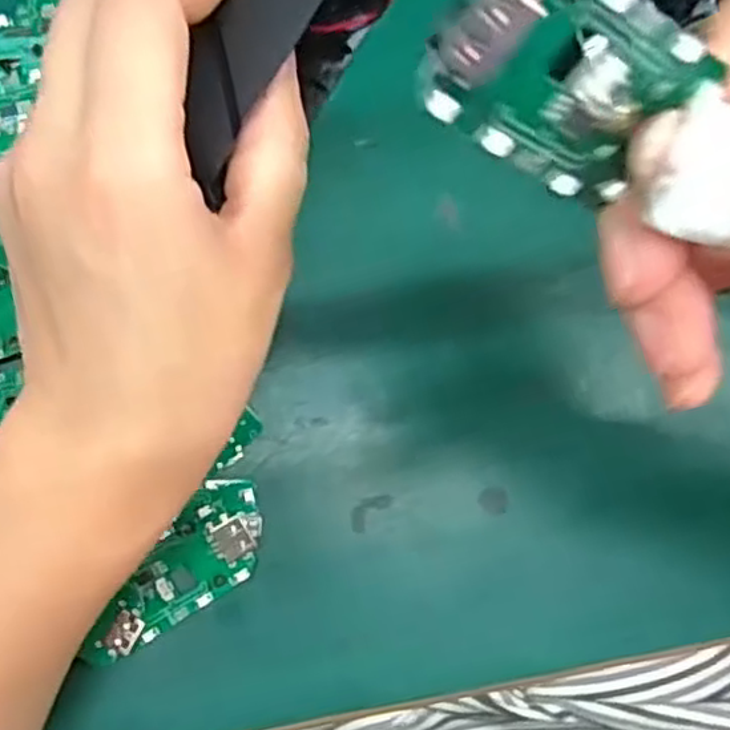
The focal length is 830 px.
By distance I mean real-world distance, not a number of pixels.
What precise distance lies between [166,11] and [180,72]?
0.011 m

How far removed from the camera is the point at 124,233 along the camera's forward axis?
0.165 meters

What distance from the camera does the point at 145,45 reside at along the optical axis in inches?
6.44

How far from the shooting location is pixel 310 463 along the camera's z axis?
1.362 feet

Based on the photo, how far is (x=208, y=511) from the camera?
0.893ft

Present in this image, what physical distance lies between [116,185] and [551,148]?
81 mm

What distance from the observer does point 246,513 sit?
0.918 feet

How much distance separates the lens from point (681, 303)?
0.176 meters

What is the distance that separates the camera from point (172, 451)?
7.45 inches

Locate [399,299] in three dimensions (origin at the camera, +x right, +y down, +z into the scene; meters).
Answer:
(0.014, -0.031, 0.423)

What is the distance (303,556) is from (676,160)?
28.9 cm

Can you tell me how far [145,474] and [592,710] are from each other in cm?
30.2

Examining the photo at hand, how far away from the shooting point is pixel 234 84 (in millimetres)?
190

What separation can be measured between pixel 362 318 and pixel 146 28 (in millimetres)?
262

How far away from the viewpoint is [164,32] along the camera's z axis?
16.6cm

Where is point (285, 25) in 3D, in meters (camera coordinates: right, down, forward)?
(-0.019, -0.073, 0.189)

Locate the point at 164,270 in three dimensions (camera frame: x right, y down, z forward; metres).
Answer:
(-0.042, -0.019, 0.170)

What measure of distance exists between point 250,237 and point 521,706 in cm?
30.4
